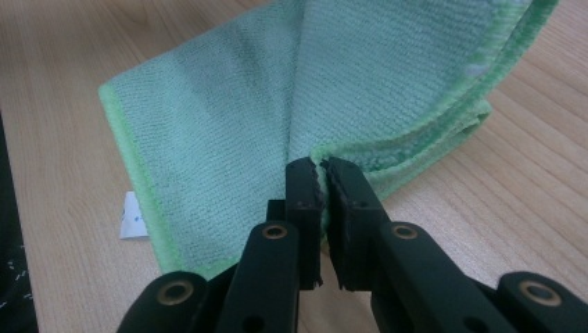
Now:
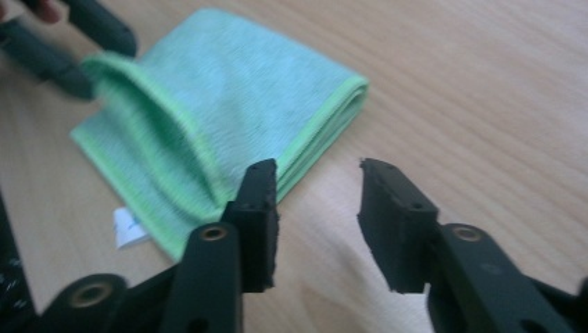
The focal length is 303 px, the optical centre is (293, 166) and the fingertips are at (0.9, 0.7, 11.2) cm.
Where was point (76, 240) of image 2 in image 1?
[85, 237]
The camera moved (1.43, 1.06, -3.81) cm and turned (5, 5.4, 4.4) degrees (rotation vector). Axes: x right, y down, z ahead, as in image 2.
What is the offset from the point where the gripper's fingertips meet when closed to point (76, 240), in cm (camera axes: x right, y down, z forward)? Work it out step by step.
Match in image 1: (85, 237)
Lens distortion: small
Corrected for the turn = (85, 237) rotated by (-5, -5.4, -4.4) degrees = (41, 291)
Parallax in y = 291 - 240 = 51 px
Pixels from centre = 291 - 166 = 125 px
Depth = (focal length · move down - pixels from centre · move ahead) / parallax = (303 · 1.06 - 125 · (-3.81)) / 51 = (321.18 - (-476.25)) / 51 = 797.43 / 51 = 15.6 cm
Right of the camera ≈ -11.3 cm
Down from the camera ≈ 3.9 cm
Offset = (right, down, depth) - fingertips = (-11.3, 3.9, 15.6) - (0.9, 0.7, 11.2) = (-12.2, 3.2, 4.4) cm
Between the fingers? no
